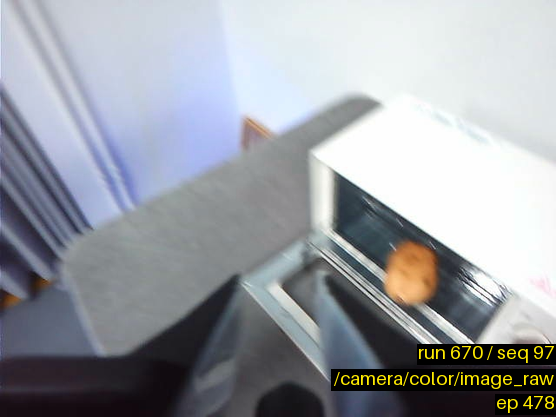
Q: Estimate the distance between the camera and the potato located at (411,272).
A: approximately 18.9 in
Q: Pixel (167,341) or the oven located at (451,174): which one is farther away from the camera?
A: the oven located at (451,174)
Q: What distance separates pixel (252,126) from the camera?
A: approximately 55.0 in
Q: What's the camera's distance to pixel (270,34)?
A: approximately 41.6 in
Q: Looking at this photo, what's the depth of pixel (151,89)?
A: approximately 46.7 in
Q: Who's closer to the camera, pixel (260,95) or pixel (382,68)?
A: pixel (382,68)
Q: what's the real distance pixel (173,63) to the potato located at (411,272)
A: approximately 39.1 in
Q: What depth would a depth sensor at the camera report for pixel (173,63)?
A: approximately 46.3 in
